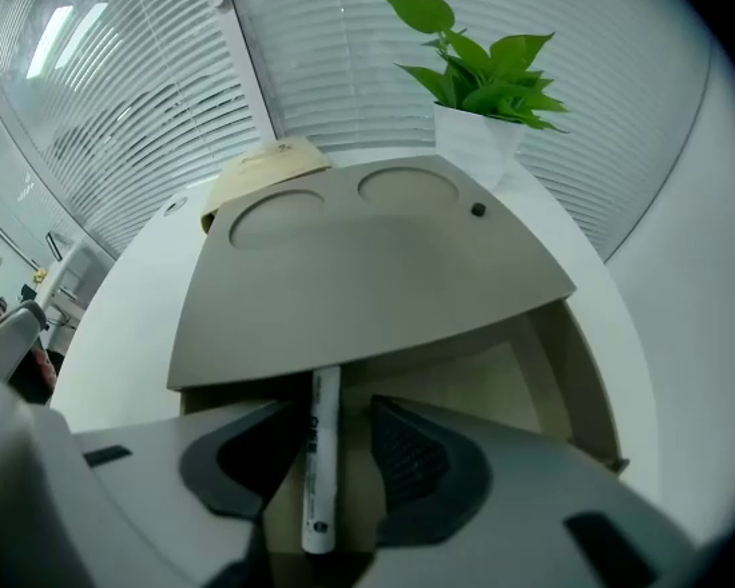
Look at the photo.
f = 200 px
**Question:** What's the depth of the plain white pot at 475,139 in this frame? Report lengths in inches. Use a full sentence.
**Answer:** The estimated depth of the plain white pot at 475,139 from the camera is 6.6 in.

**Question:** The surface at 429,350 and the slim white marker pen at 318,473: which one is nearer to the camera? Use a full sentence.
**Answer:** Of the surface at 429,350 and the slim white marker pen at 318,473, the shallower in depth is the slim white marker pen at 318,473.

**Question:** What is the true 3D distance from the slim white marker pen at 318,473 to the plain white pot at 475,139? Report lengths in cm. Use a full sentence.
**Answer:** In the real scene, the slim white marker pen at 318,473 and the plain white pot at 475,139 are separated by 28.9 cm, point to point.

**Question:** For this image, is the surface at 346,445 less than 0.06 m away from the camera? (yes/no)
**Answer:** No.

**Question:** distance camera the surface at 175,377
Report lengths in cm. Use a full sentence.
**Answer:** The surface at 175,377 sits 7.2 cm from the camera.

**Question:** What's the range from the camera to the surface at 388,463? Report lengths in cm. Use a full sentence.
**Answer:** Relative to the camera, the surface at 388,463 sits at a depth of 7.7 cm.

